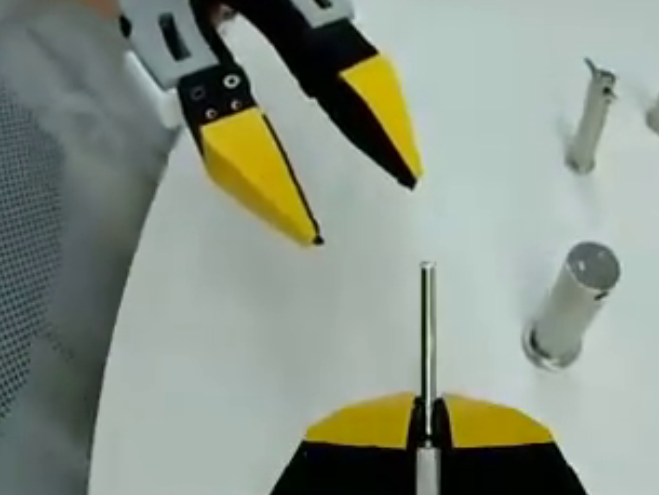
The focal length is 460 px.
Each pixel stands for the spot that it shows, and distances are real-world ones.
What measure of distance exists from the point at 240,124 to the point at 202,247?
122 mm

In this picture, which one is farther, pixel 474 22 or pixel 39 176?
pixel 474 22

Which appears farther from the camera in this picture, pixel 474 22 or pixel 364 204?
pixel 474 22

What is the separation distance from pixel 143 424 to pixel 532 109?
0.287 meters

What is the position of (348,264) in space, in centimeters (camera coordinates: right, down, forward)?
(0.9, 0.8, 22.2)

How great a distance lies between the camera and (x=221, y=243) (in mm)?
244

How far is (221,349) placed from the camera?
0.679ft

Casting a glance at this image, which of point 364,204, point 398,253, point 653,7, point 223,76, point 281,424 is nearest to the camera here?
point 223,76

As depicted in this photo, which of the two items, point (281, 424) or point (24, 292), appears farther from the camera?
point (24, 292)

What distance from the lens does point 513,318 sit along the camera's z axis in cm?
18.9

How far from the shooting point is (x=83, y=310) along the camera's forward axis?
27.9cm

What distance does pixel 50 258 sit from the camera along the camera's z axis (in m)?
0.260

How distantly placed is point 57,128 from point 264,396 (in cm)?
23.4

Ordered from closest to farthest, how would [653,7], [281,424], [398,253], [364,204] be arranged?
[281,424], [398,253], [364,204], [653,7]

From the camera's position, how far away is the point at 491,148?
0.820ft

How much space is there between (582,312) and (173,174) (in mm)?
248

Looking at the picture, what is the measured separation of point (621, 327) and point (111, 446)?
241mm

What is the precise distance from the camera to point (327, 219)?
0.241m

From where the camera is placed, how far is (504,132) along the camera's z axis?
255mm

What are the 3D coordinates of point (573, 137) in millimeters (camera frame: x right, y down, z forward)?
(147, -65, 243)

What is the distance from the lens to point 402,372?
0.609 ft

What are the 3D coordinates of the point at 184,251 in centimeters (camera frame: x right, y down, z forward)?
(-8.0, 0.4, 24.5)

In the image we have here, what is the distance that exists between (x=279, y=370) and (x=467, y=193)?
0.132 metres
